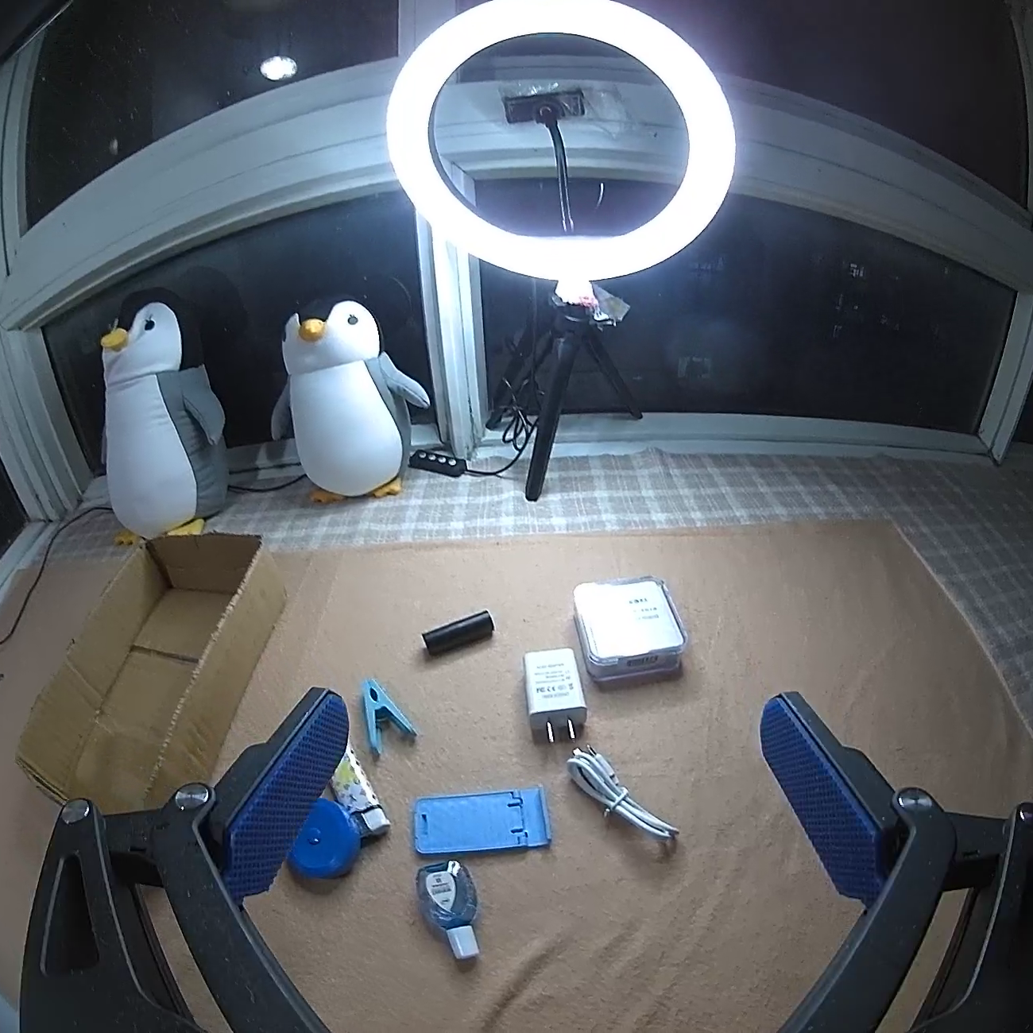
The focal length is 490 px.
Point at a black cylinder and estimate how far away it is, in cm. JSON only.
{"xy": [460, 632], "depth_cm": 34.7}
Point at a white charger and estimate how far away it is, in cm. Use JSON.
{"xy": [553, 690], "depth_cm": 29.7}
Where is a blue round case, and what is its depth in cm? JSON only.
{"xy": [325, 839], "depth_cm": 21.9}
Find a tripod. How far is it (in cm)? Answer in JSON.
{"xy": [561, 144], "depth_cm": 29.3}
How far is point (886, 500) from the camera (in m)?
0.50
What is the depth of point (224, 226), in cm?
35.4
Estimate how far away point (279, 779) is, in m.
0.07
